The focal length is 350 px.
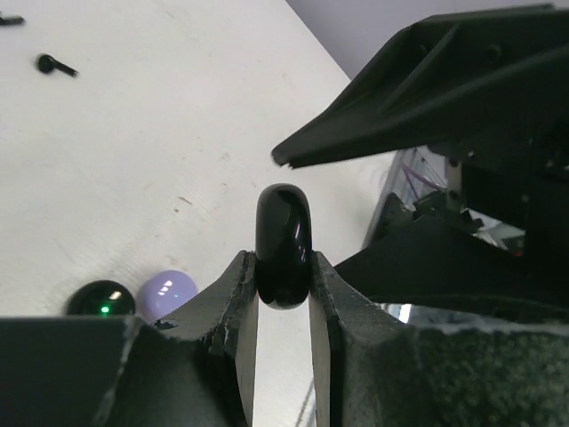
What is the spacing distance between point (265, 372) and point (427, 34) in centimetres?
32.3

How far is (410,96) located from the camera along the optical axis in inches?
4.78

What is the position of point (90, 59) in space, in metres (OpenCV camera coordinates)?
(-0.201, -0.163, 0.356)

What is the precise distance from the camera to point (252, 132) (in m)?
0.469

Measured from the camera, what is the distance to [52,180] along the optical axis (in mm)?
292

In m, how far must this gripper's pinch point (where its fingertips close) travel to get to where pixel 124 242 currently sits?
0.216

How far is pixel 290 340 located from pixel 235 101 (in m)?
0.312

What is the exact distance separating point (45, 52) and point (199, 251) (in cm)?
23.9

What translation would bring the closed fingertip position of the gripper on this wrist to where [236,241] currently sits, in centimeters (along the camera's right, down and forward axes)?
(-5.3, 0.9, 23.9)

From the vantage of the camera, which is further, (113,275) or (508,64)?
(113,275)

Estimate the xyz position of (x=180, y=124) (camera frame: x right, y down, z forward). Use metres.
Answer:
(-0.119, -0.105, 0.398)

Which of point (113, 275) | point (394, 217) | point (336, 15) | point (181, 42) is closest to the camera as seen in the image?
point (113, 275)

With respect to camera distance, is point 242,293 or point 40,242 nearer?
point 242,293

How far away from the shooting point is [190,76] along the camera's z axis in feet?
1.427

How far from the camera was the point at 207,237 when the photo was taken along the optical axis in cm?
36.7

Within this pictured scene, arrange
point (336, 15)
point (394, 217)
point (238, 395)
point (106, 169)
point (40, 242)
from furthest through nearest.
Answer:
point (336, 15)
point (394, 217)
point (106, 169)
point (40, 242)
point (238, 395)

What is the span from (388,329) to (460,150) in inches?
4.62

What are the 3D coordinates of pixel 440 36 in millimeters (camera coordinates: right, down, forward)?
(59, -69, 131)

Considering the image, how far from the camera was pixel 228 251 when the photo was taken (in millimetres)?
377

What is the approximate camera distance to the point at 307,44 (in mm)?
651

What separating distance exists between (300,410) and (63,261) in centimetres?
26.8

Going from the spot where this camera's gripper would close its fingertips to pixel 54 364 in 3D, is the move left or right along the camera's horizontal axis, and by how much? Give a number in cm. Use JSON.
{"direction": "left", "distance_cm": 2.2}

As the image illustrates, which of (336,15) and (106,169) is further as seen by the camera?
(336,15)

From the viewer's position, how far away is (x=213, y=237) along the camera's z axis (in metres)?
0.371

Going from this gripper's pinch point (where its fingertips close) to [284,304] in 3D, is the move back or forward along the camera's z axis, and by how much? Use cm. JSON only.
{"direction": "back", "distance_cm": 1.9}

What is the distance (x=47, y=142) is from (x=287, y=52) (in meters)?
0.427

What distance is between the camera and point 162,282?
0.303 m
